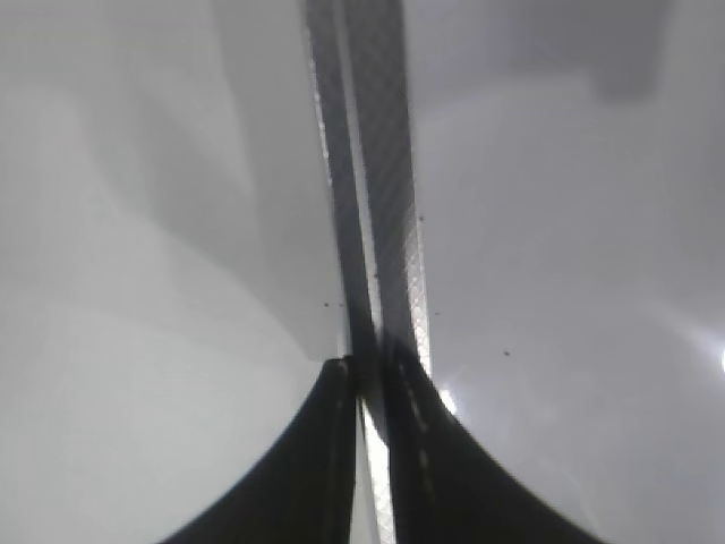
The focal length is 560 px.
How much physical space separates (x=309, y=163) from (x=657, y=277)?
0.083 m

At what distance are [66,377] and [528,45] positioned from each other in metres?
0.125

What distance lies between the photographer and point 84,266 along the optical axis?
0.398ft

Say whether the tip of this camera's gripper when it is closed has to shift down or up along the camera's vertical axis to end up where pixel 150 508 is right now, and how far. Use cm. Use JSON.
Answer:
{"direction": "down", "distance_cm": 3.2}

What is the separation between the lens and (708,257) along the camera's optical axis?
0.414ft

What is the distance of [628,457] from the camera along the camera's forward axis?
0.150 meters

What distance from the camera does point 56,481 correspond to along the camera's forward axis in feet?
0.473

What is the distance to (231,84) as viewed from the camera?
10.8 cm

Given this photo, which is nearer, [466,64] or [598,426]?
[466,64]

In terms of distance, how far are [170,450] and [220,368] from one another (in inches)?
1.11

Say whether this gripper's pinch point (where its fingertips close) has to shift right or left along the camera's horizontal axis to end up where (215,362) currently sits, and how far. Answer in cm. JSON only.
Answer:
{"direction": "left", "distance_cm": 3.7}

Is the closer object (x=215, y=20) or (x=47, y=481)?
(x=215, y=20)

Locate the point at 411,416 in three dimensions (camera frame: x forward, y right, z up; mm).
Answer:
(91, 8, -27)

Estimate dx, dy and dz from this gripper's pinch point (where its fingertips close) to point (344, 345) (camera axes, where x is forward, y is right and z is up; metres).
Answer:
(0.014, -0.007, 0.013)

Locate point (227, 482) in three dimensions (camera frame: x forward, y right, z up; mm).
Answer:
(147, -36, -60)

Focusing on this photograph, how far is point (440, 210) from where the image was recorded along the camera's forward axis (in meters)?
0.120

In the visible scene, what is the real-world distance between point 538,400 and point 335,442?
0.075 metres

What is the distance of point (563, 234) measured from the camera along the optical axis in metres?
0.123

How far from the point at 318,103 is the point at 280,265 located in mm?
37

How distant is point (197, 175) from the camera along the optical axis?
114 millimetres

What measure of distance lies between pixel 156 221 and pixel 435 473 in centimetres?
7.7

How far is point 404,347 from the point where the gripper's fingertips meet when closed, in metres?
0.018

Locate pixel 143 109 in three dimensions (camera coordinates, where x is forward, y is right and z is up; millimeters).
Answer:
(109, -43, 28)

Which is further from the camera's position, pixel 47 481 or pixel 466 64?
pixel 47 481

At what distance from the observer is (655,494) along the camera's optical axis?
0.515ft
